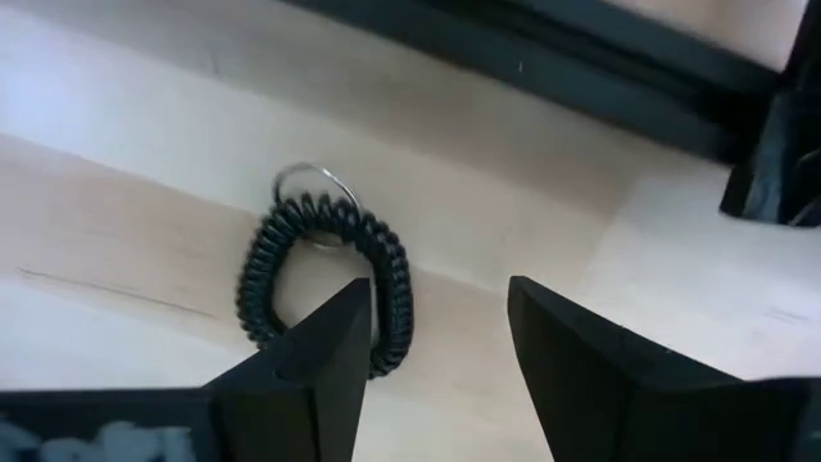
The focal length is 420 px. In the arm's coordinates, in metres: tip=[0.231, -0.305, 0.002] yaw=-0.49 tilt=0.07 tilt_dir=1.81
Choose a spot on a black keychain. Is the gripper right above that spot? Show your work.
Black keychain: pixel (326, 279)
Spot straight below the gripper: (448, 280)
Offset right in the image ≈ -0.035 m
Offset up in the image ≈ 0.000 m
Image right, in the arm's axes = (cos(yaw), sin(yaw)) = (cos(-0.49), sin(-0.49)) = (0.882, -0.471)
Image up, in the arm's axes = (-sin(yaw), cos(yaw)) = (0.471, 0.882)
Move = offset right × image right + offset up × image up = -0.035 × (0.882, -0.471) + 0.000 × (0.471, 0.882) = (-0.031, 0.016) m
Target = tip + move = (0.231, -0.305) + (-0.031, 0.016) = (0.200, -0.289) m
Distance to move = √((-0.031)² + 0.016²) = 0.035 m
Lined up (within 0.02 m)? 0.035 ≥ 0.02, so no
